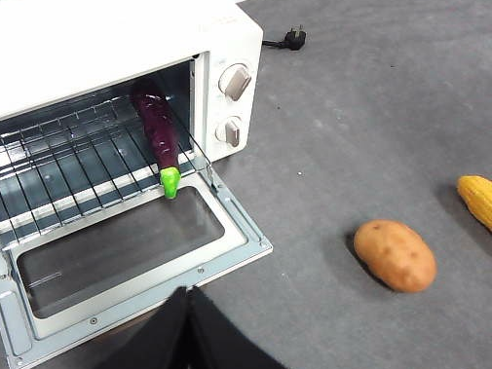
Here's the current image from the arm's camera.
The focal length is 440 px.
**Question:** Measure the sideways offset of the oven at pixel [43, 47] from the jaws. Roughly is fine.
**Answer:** 0.14 metres to the left.

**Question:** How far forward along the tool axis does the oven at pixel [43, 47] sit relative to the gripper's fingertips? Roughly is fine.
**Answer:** About 0.36 metres.

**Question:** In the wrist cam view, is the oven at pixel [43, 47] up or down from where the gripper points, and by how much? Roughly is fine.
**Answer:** 0.07 metres up.

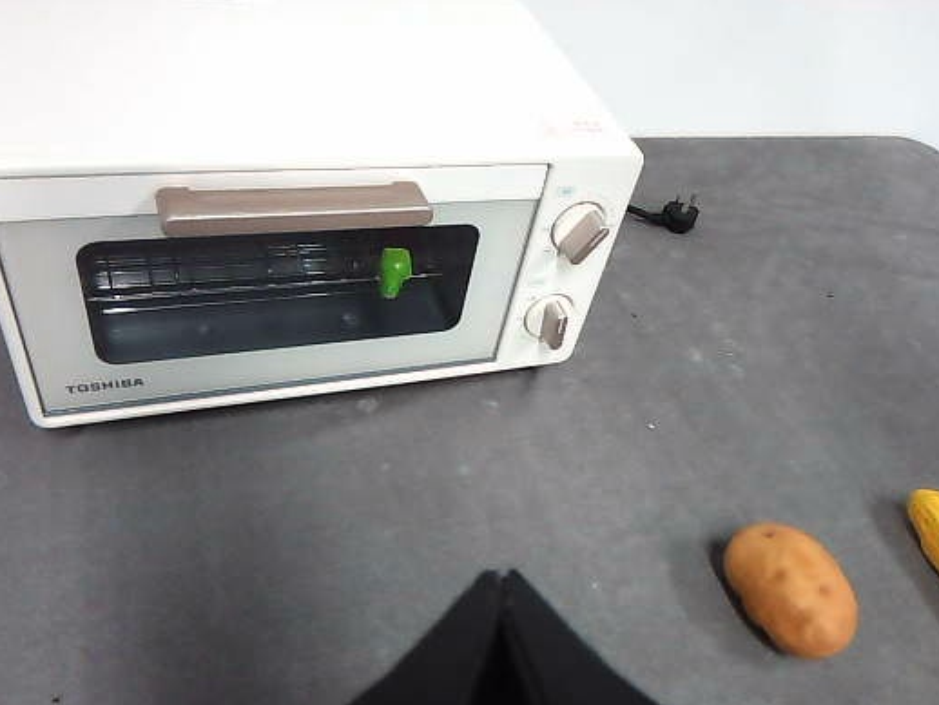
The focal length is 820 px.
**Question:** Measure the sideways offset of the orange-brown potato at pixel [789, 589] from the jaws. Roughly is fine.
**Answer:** 0.17 metres to the right.

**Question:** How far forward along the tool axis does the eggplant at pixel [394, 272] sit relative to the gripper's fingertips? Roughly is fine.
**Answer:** About 0.40 metres.

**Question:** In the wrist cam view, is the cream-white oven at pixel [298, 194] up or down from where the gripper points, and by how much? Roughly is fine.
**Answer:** 0.04 metres up.

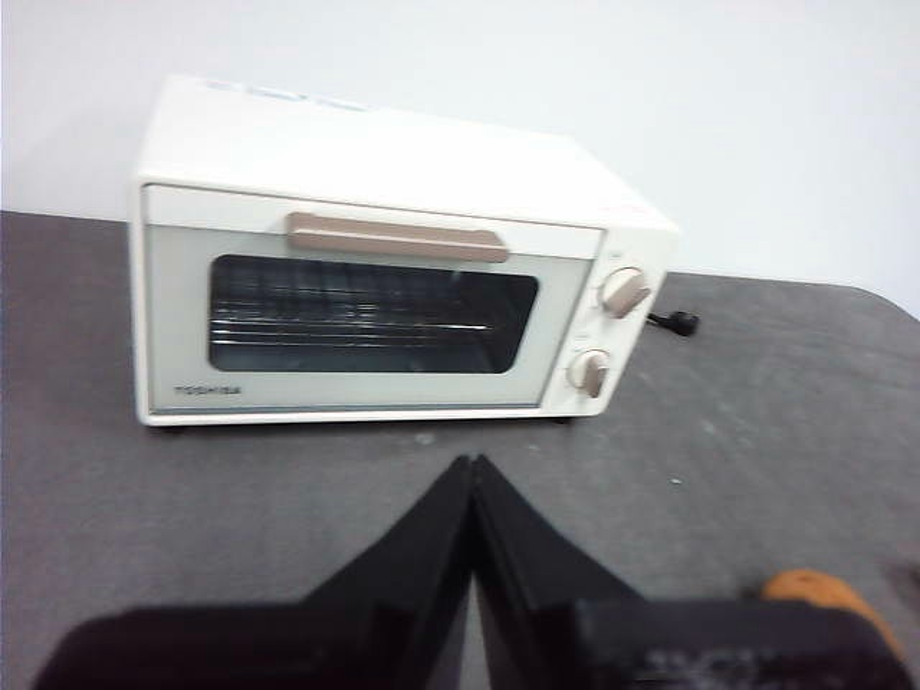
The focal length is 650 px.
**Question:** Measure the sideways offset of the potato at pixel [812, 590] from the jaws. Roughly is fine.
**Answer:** 0.22 metres to the right.

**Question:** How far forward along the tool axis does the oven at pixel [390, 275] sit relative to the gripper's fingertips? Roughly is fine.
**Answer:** About 0.32 metres.

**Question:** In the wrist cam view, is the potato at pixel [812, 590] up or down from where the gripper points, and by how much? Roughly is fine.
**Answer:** 0.22 metres down.

